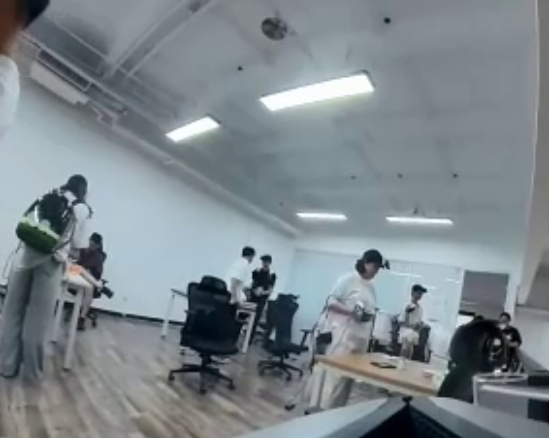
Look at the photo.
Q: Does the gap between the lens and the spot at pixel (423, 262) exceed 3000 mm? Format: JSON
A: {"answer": true}
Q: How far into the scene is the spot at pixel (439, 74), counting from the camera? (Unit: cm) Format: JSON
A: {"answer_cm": 266.4}
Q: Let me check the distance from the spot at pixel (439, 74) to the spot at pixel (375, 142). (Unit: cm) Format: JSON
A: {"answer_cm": 168.3}
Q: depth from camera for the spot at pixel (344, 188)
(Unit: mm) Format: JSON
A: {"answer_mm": 6198}
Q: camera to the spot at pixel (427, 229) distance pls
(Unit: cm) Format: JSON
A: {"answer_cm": 531.6}
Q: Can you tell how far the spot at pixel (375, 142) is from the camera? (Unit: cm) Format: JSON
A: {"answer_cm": 428.9}
